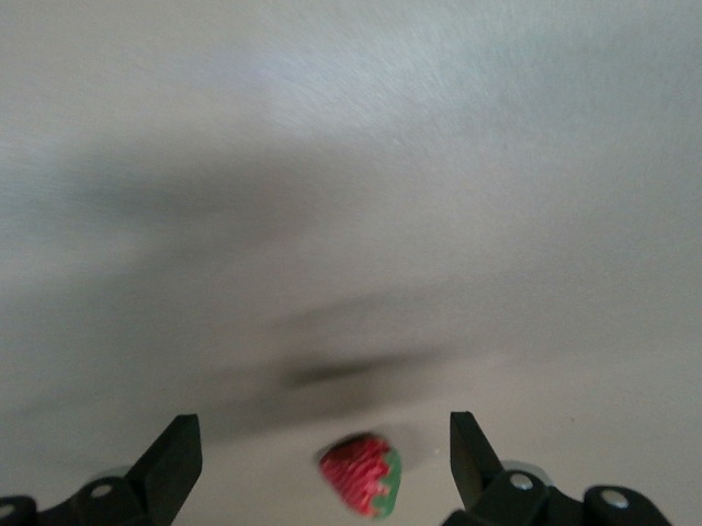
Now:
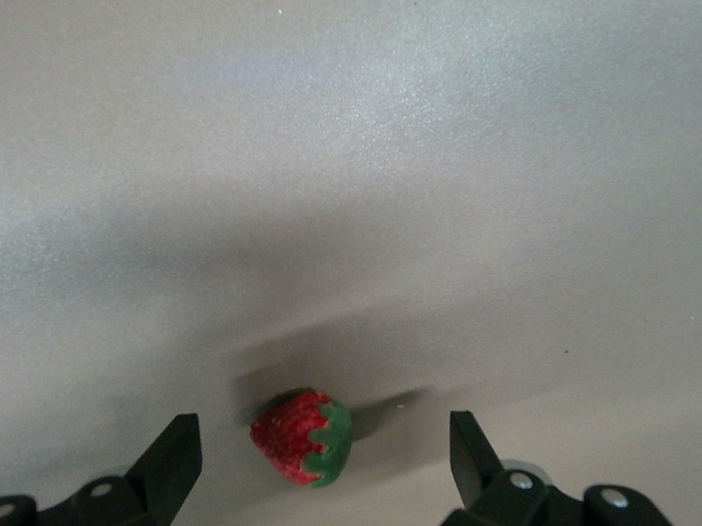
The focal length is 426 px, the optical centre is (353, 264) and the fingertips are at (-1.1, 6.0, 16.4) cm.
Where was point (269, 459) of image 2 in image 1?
[337, 495]
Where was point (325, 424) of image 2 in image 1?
[388, 470]
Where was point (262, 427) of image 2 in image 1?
[335, 467]
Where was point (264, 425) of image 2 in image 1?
[337, 466]
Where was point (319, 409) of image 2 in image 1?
[383, 457]
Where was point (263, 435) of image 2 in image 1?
[336, 475]
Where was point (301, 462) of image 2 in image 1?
[369, 503]
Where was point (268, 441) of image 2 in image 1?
[340, 481]
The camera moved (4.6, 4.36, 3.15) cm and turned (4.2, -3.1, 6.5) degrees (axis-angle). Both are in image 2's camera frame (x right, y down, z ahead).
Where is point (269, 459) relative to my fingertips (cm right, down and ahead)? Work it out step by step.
In image 1: (337, 495)
Lens distortion: small
With the camera's turn undone = (337, 495) rotated by (-4.2, 3.1, -6.5) degrees = (389, 536)
Disparity in x = 389 - 269 = 120 px
Pixels from centre = 389 - 353 = 36 px
Depth = (focal length · move right - pixels from centre · move ahead) / disparity = (426 · 4.6 - 36 · 3.15) / 120 = (1959.6 - 113.4) / 120 = 1846.2 / 120 = 15.4 cm
Right of the camera = (x - centre x) · depth / focal length = (269 - 353) · 15.4 / 426 = -3.0 cm
Down from the camera = (y - centre y) · depth / focal length = (459 - 264) · 15.4 / 426 = 7.0 cm
Offset = (right, down, depth) - fingertips = (-3.0, 7.0, 15.4) - (-1.1, 6.0, 16.4) = (-1.9, 1.0, -1.0) cm
Between the fingers? maybe
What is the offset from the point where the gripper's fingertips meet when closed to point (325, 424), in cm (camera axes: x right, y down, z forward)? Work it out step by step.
In image 1: (388, 470)
Lens distortion: small
With the camera's turn undone = (388, 470) rotated by (-4.2, 3.1, -6.5) degrees = (439, 505)
Disparity in x = 439 - 325 = 114 px
Pixels from centre = 439 - 353 = 86 px
Depth = (focal length · move right - pixels from centre · move ahead) / disparity = (426 · 4.6 - 86 · 3.15) / 114 = (1959.6 - 270.9) / 114 = 1688.7 / 114 = 14.8 cm
Right of the camera = (x - centre x) · depth / focal length = (325 - 353) · 14.8 / 426 = -1.0 cm
Down from the camera = (y - centre y) · depth / focal length = (424 - 264) · 14.8 / 426 = 5.6 cm
Offset = (right, down, depth) - fingertips = (-1.0, 5.6, 14.8) - (-1.1, 6.0, 16.4) = (0.1, -0.4, -1.6) cm
Between the fingers? yes
